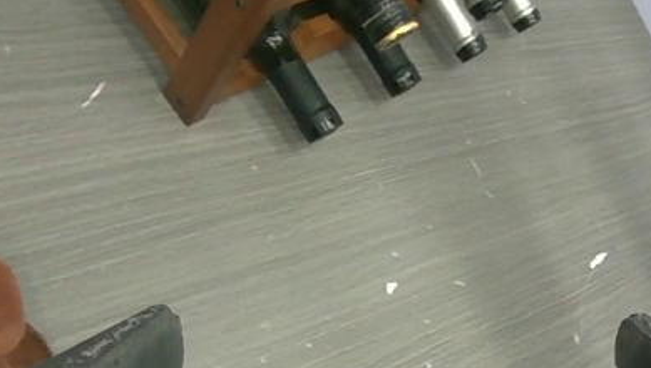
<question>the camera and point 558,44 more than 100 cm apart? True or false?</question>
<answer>false</answer>
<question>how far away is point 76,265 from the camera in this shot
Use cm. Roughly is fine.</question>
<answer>44 cm</answer>
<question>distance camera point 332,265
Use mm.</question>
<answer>515 mm</answer>
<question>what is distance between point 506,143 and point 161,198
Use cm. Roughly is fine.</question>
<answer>32 cm</answer>
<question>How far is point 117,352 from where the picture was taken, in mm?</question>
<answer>118 mm</answer>
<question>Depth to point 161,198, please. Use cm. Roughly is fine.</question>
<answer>48 cm</answer>
